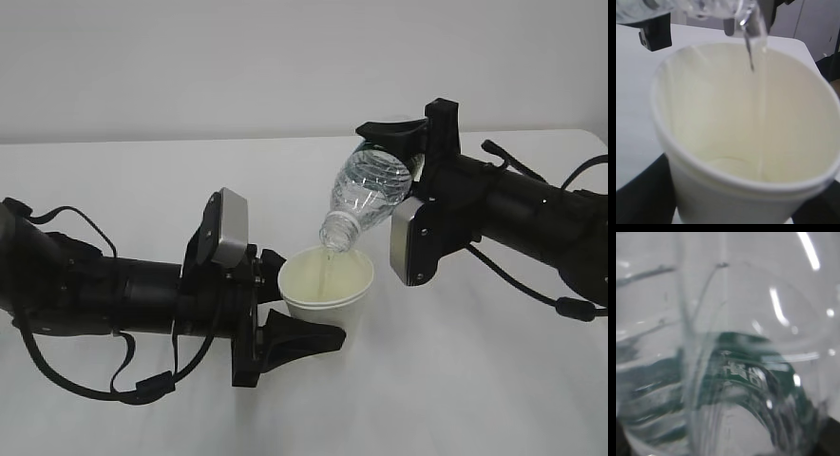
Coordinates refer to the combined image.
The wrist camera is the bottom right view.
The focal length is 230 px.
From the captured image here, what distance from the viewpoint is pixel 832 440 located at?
0.067m

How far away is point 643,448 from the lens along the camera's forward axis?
0.244 feet

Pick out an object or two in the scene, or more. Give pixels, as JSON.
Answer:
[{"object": "green label", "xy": [744, 372]}]

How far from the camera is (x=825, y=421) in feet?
0.262

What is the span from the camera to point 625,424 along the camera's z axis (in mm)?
75

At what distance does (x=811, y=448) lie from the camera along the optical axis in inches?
2.65

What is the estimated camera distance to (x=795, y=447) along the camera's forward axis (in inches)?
3.20

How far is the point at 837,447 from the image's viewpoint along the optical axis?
2.47 inches
